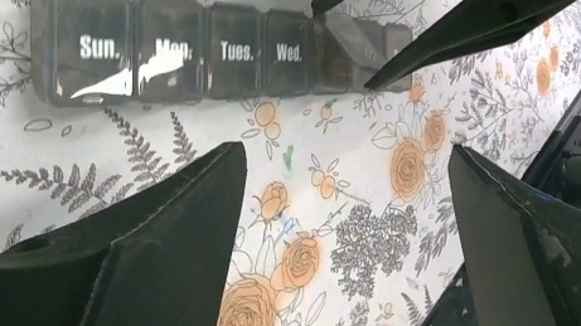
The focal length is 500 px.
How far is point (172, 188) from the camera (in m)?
0.104
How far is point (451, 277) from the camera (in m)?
0.378
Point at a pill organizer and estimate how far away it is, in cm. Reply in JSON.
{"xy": [105, 50], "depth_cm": 16.5}
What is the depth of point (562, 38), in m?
0.570
